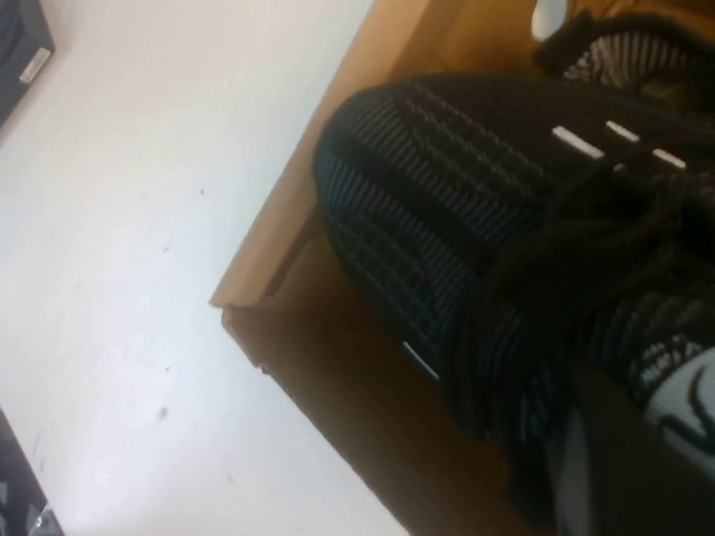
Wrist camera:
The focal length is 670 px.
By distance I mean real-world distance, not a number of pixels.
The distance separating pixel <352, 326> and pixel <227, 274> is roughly seven centimetres.
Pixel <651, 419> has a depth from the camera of nine centimetres.
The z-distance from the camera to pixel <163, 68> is fifty-six centimetres.
